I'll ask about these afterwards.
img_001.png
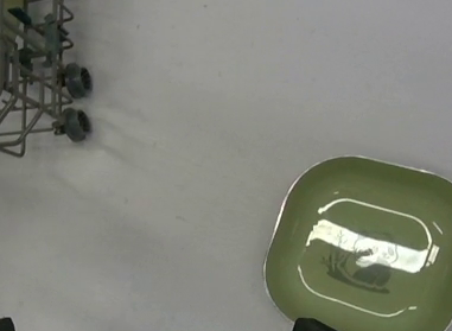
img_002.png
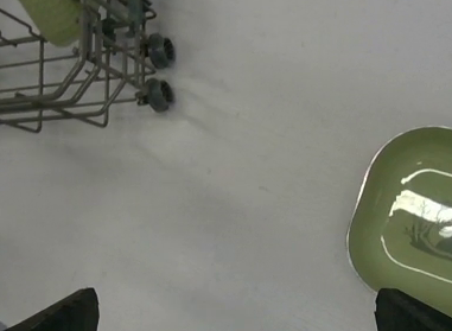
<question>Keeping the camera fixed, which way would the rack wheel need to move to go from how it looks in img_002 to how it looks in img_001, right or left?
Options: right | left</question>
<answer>left</answer>
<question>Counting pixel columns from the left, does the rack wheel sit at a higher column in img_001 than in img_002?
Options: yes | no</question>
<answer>no</answer>
